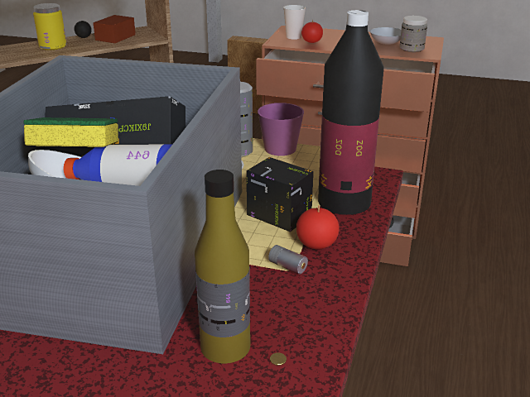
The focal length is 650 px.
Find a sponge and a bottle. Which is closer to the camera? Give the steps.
Sponge: at (70, 131), depth ≈ 84.7 cm
Bottle: at (350, 120), depth ≈ 95.8 cm
Depths: 84.7 < 95.8
Closer to the camera: sponge
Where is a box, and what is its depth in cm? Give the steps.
Location: (278, 193)
Endpoints: (247, 183), (311, 204)
Apparent size = √((311 − 247)² + (204 − 183)²) = 67 px
True size ≈ 10.7 cm
Distance = focal length × true size / apparent size = 650 × 10.7 / 67 = 103.8 cm
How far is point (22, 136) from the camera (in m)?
0.946
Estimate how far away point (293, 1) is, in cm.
403.5
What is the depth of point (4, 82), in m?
3.859
